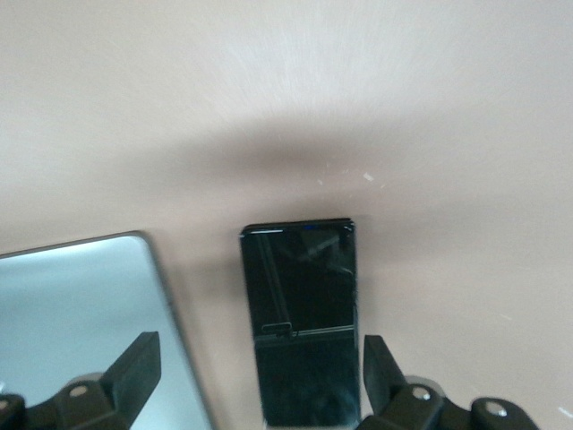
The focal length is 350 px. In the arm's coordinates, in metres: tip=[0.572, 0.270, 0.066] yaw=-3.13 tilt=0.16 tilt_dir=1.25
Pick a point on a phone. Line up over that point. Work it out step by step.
Phone: at (299, 264)
Where the gripper would land: (275, 284)
Offset right in the image ~ 0.015 m
Offset up in the image ~ 0.013 m
Image right, in the arm's axes = (cos(yaw), sin(yaw)) = (cos(-3.13), sin(-3.13)) = (-1.000, -0.012)
Image up, in the arm's axes = (-sin(yaw), cos(yaw)) = (0.012, -1.000)
Move = offset right * image right + offset up * image up = 0.015 * (-1.000, -0.012) + 0.013 * (0.012, -1.000) = (-0.015, -0.013) m
Goal = tip + move = (0.572, 0.270) + (-0.015, -0.013) = (0.557, 0.257) m
Distance to move = sqrt((-0.015)**2 + (-0.013)**2) = 0.01985 m
Already lined up (within 0.02 m)? 0.01985 < 0.02, so yes
